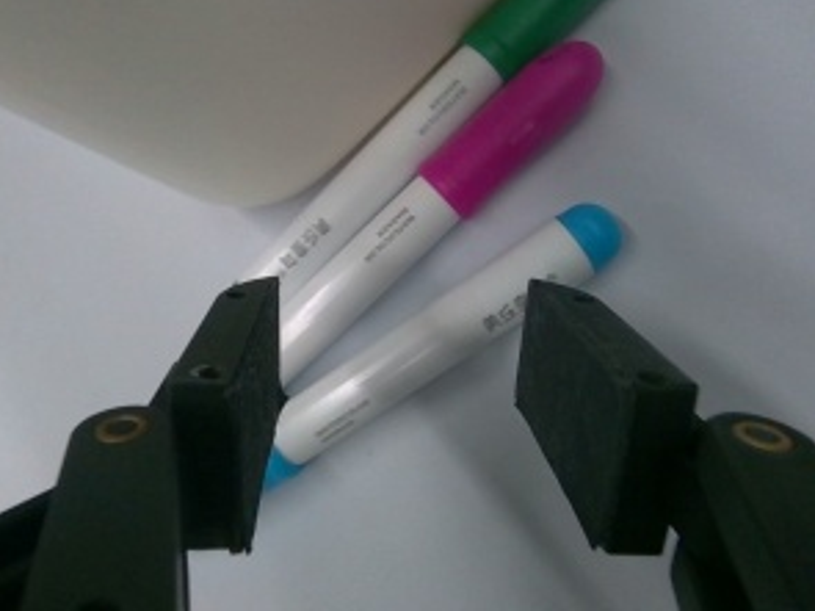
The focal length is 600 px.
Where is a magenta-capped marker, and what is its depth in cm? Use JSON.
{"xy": [540, 103], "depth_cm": 13.5}
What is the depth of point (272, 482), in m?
0.15
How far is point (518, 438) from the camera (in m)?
0.14
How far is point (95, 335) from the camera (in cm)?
18.5
